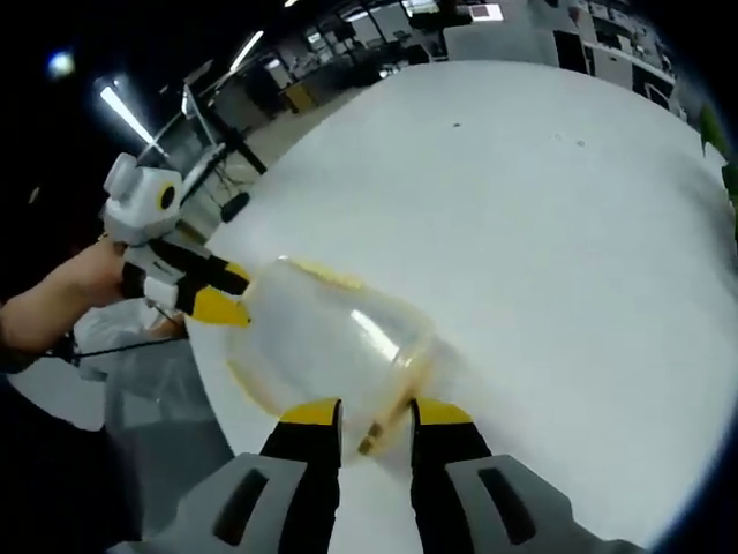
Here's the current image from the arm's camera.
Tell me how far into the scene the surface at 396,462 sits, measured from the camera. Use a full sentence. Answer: Seen from the camera, the surface at 396,462 lies at a depth of 15.7 cm.
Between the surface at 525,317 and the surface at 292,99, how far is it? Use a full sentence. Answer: The direct distance between the surface at 292,99 and the surface at 525,317 works out to 520.9 cm.
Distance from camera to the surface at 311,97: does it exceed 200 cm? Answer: Yes.
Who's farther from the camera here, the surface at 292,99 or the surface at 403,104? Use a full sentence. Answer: Measured from the camera, the farther of the surface at 292,99 and the surface at 403,104 is the surface at 292,99.
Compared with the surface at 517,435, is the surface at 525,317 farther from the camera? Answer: Yes.
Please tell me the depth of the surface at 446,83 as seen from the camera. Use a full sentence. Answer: The depth of the surface at 446,83 is 46.9 cm.
